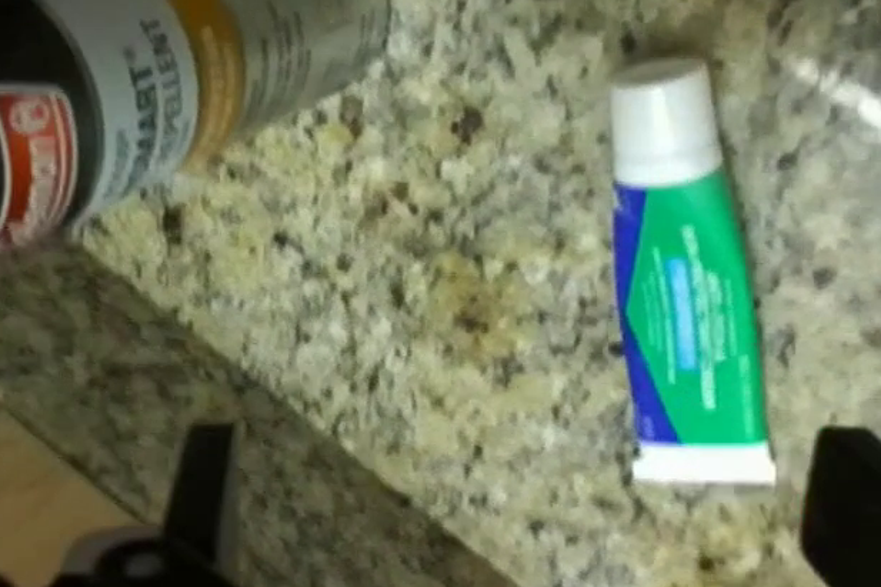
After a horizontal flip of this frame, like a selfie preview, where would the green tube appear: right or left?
left

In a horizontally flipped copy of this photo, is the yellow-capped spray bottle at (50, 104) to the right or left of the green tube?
right

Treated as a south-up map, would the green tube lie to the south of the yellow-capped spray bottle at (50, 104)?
no

